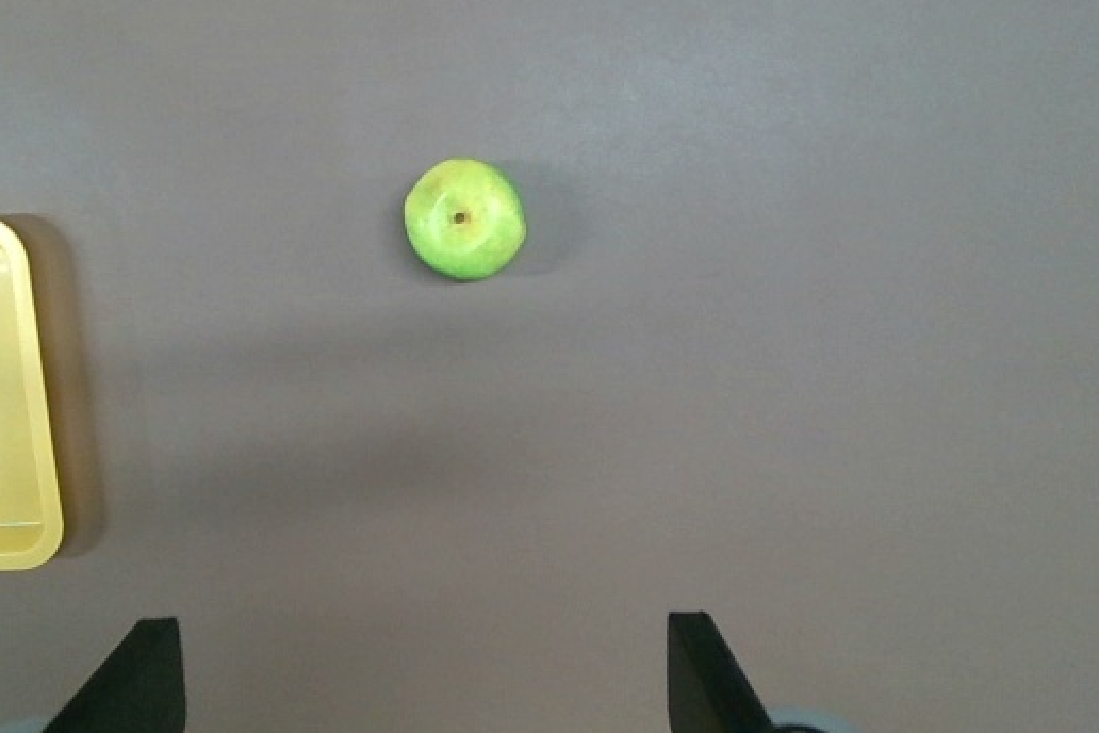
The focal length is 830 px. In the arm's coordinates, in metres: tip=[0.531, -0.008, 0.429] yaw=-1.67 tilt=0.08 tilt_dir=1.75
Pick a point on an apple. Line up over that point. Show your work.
Apple: at (465, 222)
Going straight down, the gripper lands at: (508, 329)
Offset right in the picture: about -0.024 m
Offset up in the picture: about 0.076 m
Picture right, in the arm's axes = (cos(yaw), sin(yaw)) = (cos(-1.67), sin(-1.67)) = (-0.099, -0.995)
Picture up, in the arm's axes = (-sin(yaw), cos(yaw)) = (0.995, -0.099)
Move = offset right * picture right + offset up * picture up = -0.024 * (-0.099, -0.995) + 0.076 * (0.995, -0.099) = (0.078, 0.016) m
Target = tip + move = (0.531, -0.008) + (0.078, 0.016) = (0.609, 0.008) m
Length of the move = sqrt(0.078^2 + 0.016^2) = 0.080 m
Lined up already (within 0.02 m)? 0.080 >= 0.02, so no
